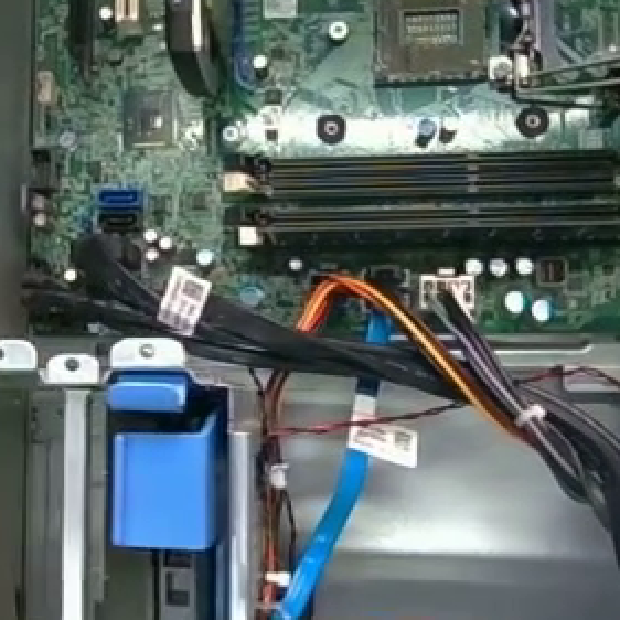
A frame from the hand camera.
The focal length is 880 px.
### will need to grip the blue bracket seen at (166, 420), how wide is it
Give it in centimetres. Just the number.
3

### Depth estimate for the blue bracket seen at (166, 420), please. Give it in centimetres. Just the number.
21

